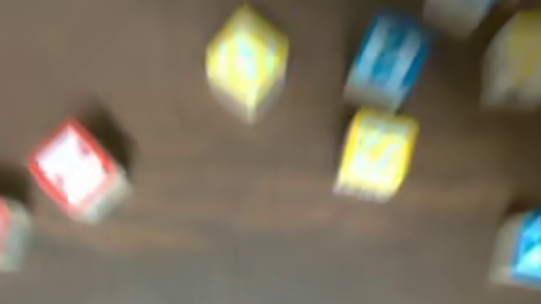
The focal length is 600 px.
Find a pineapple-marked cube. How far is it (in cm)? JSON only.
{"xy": [529, 66], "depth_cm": 29.4}
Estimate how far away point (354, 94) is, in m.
0.308
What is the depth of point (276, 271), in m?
0.311
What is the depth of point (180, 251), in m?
0.309
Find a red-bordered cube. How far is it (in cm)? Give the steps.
Pixel: (76, 169)
Edge pixels: (53, 198), (104, 150)
Size in pixels = sqrt((104 - 53)^2 + (198 - 150)^2) = 70 px
Physical size: about 3.2 cm
Distance from the camera = focal length * physical size / size in pixels = 600 * 3.2 / 70 = 27.4 cm
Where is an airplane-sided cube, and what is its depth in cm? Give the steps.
Pixel: (382, 132)
Edge pixels: (345, 149), (408, 164)
Size in pixels = sqrt((408 - 345)^2 + (164 - 149)^2) = 65 px
Physical size: about 3.1 cm
Distance from the camera = focal length * physical size / size in pixels = 600 * 3.1 / 65 = 28.6 cm
